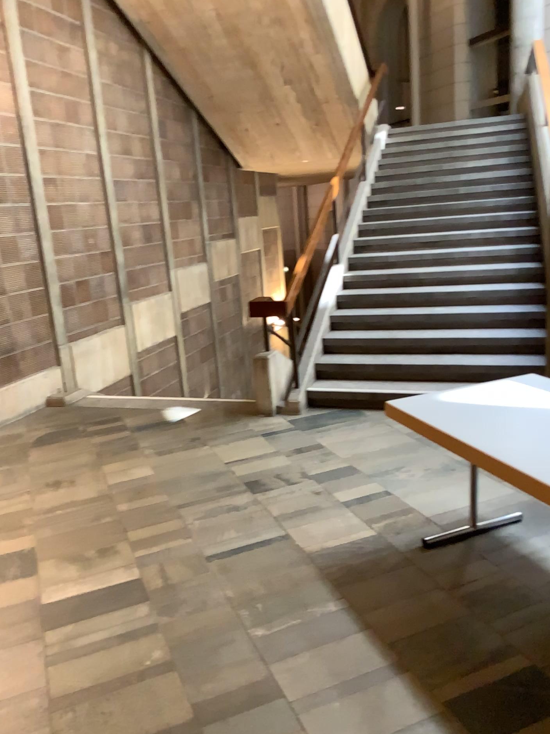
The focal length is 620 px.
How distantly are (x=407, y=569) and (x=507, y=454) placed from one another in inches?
34.3

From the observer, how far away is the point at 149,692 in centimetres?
221

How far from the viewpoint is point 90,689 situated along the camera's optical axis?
7.36 ft

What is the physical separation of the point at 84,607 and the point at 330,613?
107 centimetres

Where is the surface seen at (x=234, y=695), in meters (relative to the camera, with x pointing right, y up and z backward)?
(-0.14, -1.14, -2.17)

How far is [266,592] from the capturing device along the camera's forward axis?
2.72 m

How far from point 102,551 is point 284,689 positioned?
1.35m

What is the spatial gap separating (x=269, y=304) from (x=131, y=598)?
276 cm

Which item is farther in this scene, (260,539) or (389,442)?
(389,442)

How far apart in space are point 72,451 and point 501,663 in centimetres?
327

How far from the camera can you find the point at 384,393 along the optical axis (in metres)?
4.93

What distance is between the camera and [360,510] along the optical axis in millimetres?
3399

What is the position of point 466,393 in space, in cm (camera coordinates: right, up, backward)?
(89, -12, -289)

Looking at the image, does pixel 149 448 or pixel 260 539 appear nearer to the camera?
pixel 260 539

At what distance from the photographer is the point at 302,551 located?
303 centimetres

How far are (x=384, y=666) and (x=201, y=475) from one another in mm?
1986

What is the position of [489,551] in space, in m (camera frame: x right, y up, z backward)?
(1.00, -0.86, -2.91)

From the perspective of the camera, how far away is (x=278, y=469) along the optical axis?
13.1ft

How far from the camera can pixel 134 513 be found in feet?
11.6

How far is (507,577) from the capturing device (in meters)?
2.70
